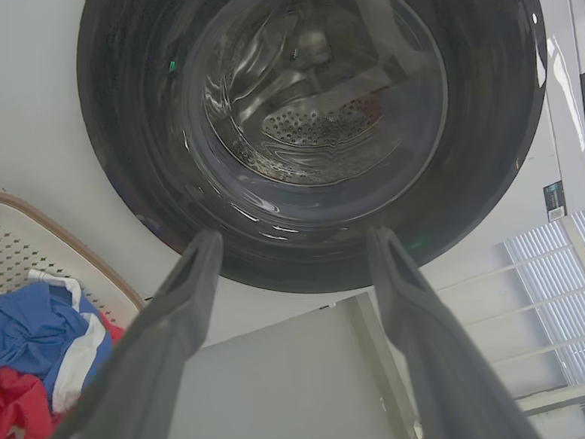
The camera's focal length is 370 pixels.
1. How far away does pixel (132, 248) sit from the point where this was shot? No need to be exact.
567mm
2. Give the depth of pixel (425, 11) relative to the camera. No need to be exact.
359mm
3. Estimate the distance from the camera to pixel (7, 349). No need to be exact.
413mm
4. What depth does the camera see pixel (76, 182) at? No need to be exact.
500mm
5. Compute the norm of the vector from pixel (76, 182) to pixel (435, 200). No need to be exact.
473mm
6. Measure how far pixel (233, 261) and pixel (132, 248) are from each other. No need to be exact.
165mm
7. Estimate how far from the lens pixel (233, 261) is. No need to be exact.
522mm
8. Give the depth of pixel (435, 200) relative to the camera. No need to be exact.
464mm
